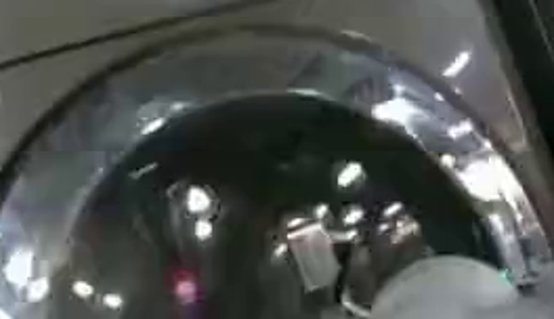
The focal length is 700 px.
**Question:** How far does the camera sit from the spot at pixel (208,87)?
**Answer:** 63.7 cm from the camera.

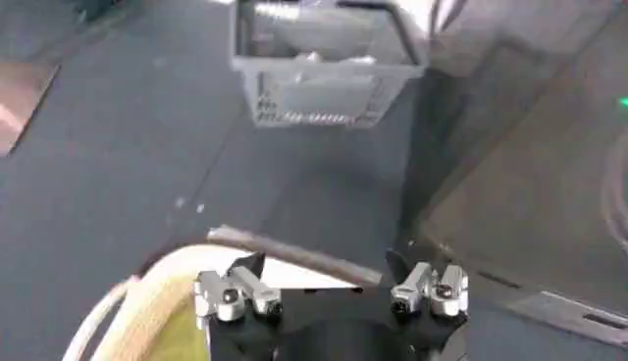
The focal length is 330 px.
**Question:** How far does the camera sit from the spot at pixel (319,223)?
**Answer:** 65.7 cm from the camera.

